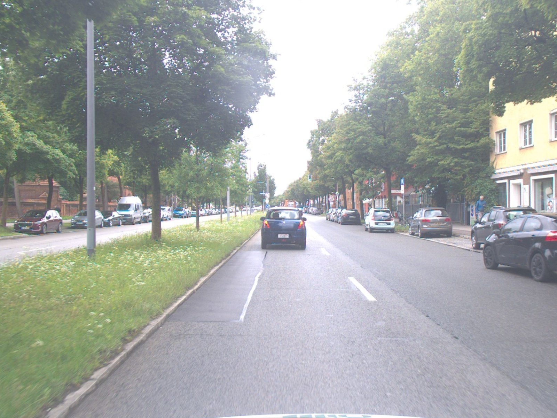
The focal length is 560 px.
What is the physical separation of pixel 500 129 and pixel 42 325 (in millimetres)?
34019

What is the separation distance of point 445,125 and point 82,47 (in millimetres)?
32254

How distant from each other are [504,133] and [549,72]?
21149 mm

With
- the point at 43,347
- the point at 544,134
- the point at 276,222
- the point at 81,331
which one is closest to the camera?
the point at 43,347

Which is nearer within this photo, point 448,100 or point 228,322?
point 228,322

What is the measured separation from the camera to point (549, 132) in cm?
2893

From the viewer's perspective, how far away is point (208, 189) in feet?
90.8

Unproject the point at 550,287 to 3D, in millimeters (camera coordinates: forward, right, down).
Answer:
(10800, 5306, 1469)

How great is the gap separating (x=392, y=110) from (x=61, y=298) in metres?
38.8

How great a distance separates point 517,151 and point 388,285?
2526cm

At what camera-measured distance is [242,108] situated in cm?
1632

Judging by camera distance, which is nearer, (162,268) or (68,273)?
(68,273)

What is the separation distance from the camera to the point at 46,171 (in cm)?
4069

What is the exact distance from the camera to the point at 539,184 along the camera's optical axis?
30988 millimetres

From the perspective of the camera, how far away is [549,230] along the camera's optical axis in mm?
11939

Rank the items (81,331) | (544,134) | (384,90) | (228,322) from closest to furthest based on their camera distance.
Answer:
(81,331) < (228,322) < (544,134) < (384,90)

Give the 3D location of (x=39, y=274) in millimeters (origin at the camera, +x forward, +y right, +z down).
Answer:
(9835, -4119, 1072)

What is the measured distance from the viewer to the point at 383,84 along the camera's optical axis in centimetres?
4349

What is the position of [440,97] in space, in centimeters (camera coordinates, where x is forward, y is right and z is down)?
(3911, 1138, -747)

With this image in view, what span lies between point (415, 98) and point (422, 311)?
105 feet

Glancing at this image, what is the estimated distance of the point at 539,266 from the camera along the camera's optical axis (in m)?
12.2

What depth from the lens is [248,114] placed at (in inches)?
735

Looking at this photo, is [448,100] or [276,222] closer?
[276,222]
